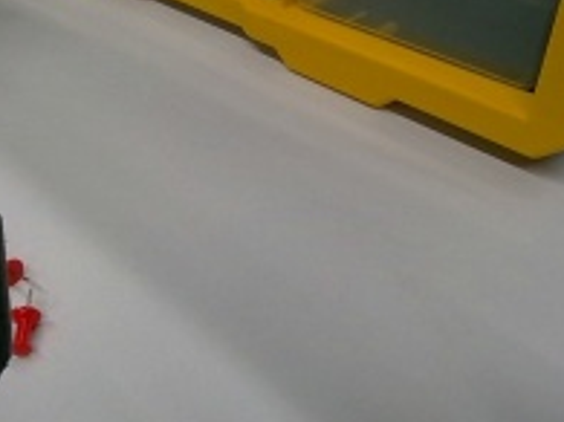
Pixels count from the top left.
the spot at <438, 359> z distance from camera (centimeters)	17.9
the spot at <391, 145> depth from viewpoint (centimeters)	24.5
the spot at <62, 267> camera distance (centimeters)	20.7
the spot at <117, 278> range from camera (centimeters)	20.3
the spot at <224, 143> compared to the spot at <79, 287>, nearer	spot at <79, 287>
